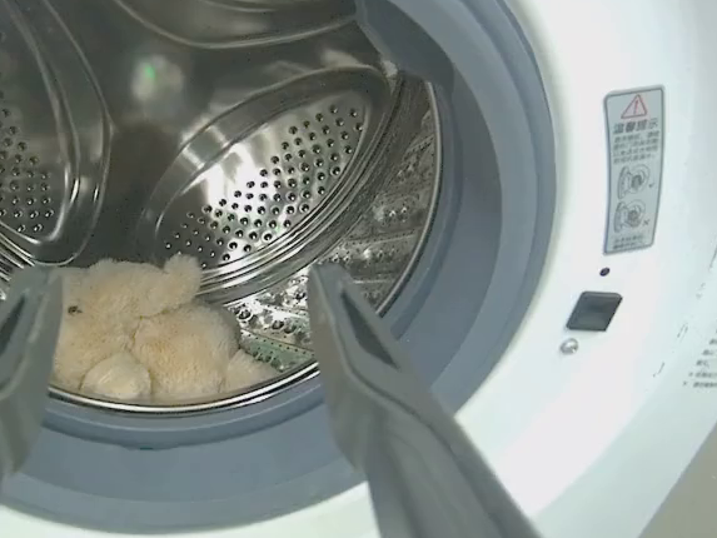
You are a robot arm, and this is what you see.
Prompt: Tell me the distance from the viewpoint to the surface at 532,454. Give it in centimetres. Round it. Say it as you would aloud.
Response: Thirty-nine centimetres.

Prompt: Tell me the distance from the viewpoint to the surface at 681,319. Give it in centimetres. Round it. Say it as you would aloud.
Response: Thirty-five centimetres.

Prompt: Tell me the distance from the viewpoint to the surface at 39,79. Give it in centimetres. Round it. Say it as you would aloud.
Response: Fifty-three centimetres.

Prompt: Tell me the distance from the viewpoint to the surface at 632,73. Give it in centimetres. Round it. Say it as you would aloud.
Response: Twenty-eight centimetres.

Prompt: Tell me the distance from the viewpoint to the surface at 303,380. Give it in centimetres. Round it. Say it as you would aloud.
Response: Forty-two centimetres.

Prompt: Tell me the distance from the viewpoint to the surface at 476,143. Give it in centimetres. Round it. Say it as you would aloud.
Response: Twenty-nine centimetres.

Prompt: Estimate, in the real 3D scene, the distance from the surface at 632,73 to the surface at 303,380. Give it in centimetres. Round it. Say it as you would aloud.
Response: Twenty-five centimetres.

